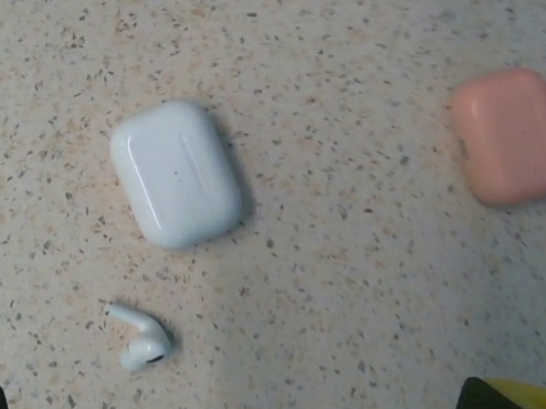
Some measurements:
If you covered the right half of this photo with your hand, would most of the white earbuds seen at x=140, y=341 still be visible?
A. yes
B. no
A. yes
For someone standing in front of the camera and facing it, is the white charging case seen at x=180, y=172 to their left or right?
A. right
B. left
A. right
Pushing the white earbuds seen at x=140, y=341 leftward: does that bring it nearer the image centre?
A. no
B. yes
A. no
